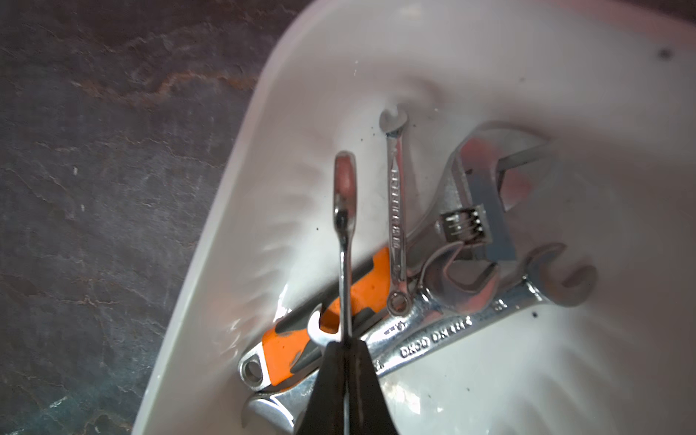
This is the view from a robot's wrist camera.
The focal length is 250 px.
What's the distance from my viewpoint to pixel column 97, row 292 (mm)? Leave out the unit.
210
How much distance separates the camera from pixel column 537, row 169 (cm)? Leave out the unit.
11.4
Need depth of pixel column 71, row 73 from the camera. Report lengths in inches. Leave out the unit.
8.0
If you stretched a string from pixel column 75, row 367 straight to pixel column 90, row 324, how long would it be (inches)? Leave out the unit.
1.8
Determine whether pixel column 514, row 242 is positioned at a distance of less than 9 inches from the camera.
Yes.
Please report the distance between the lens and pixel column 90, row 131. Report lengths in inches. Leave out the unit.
7.9
